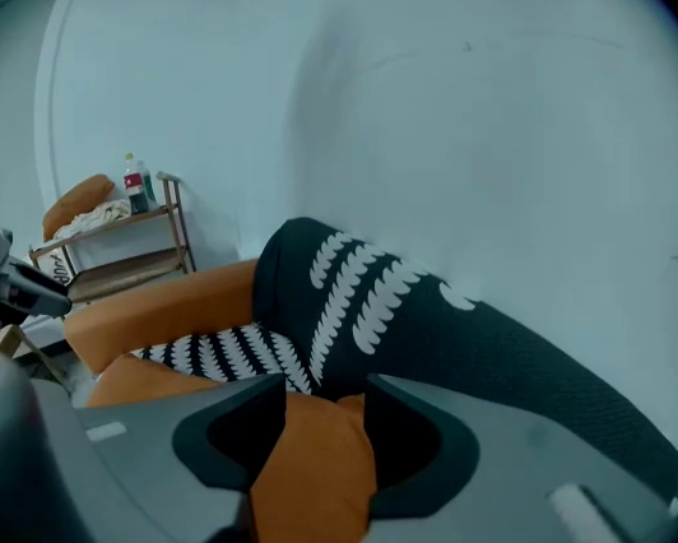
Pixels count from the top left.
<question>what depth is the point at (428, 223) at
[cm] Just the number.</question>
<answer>22.5</answer>
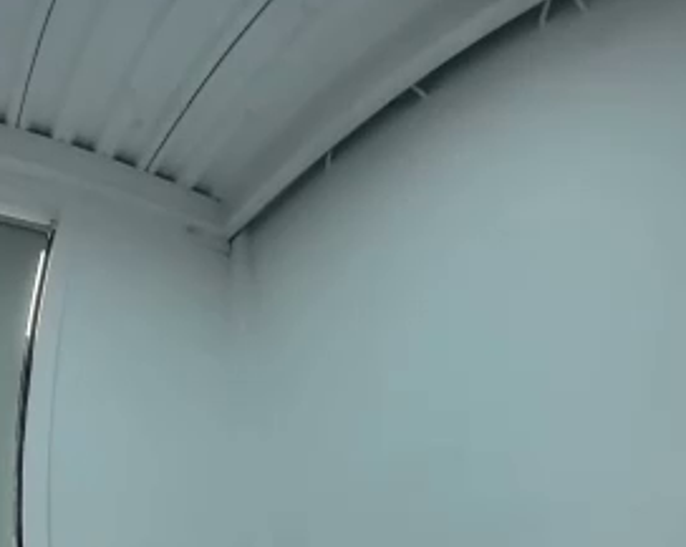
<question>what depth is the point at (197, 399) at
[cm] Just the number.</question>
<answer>173.6</answer>
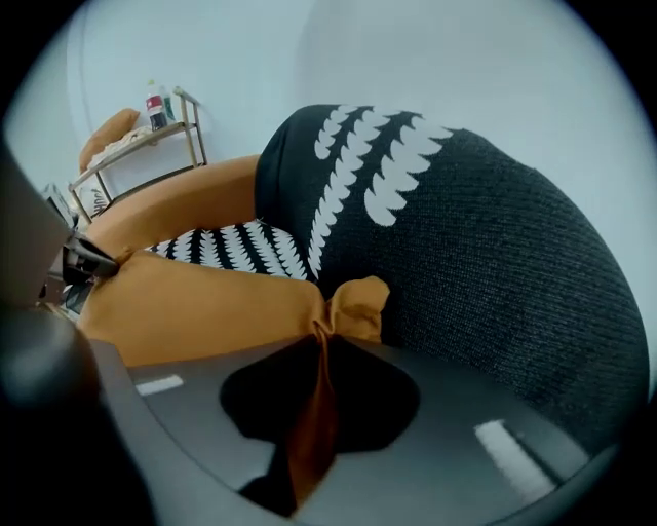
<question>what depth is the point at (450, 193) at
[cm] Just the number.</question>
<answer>9.5</answer>
